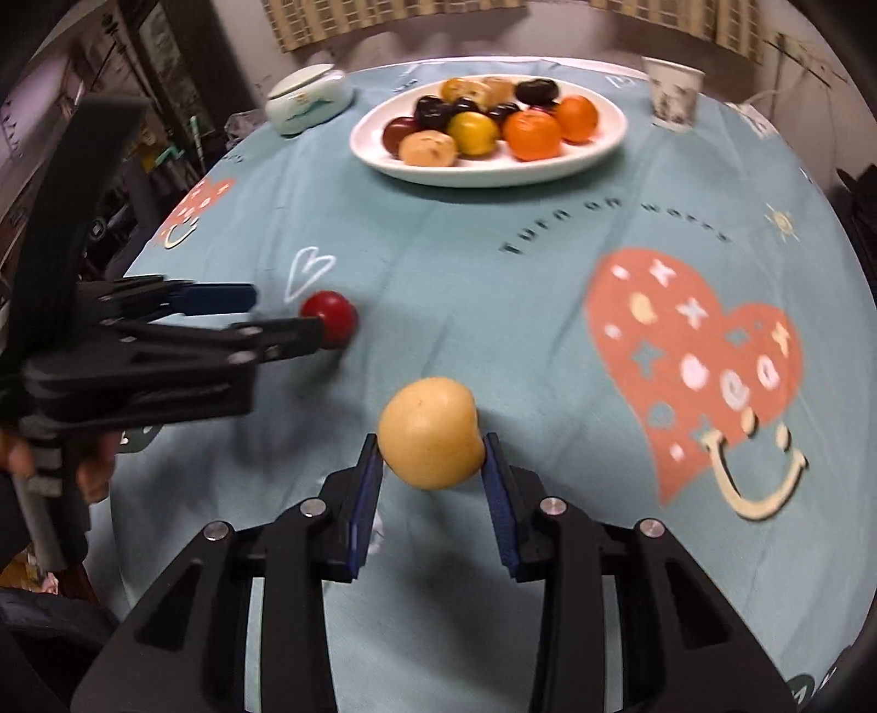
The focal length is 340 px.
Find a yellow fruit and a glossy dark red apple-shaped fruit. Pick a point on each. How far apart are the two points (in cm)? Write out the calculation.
Yellow fruit: pixel (431, 444), depth ≈ 9.7 cm
Glossy dark red apple-shaped fruit: pixel (339, 318), depth ≈ 17.3 cm
Difference in the image plane ≈ 6.8 cm
Depth difference = 17.3 − 9.7 = 7.6 cm
Straight-line distance = √(difference in the image plane² + depth difference²) = √(6.8² + 7.6²) = 10.2 cm
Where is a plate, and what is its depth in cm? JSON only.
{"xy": [500, 169], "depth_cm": 18.3}
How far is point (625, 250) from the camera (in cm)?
17.4
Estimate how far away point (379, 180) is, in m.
0.258
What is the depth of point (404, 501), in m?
0.142
